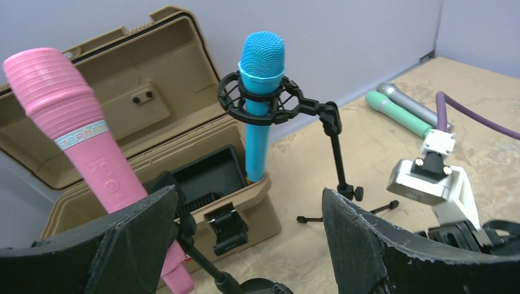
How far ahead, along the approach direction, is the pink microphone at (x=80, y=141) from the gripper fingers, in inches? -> 2.1 in
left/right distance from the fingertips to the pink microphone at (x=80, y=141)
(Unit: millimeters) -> 128 mm left
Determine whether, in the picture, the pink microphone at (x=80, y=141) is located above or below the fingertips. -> above
